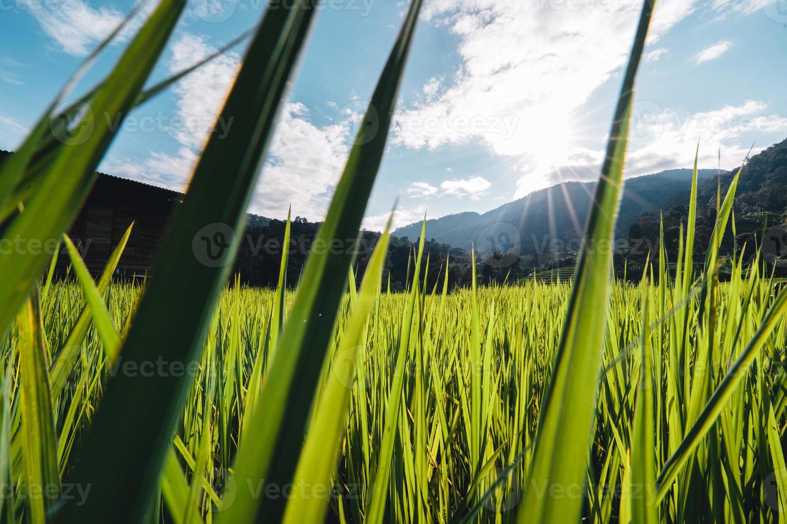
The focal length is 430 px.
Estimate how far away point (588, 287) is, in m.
0.340
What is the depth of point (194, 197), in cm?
33.3
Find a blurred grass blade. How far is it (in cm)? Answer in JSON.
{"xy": [83, 325], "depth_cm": 39.3}
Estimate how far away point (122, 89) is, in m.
0.337
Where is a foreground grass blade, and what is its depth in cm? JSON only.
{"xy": [95, 302], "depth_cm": 36.3}
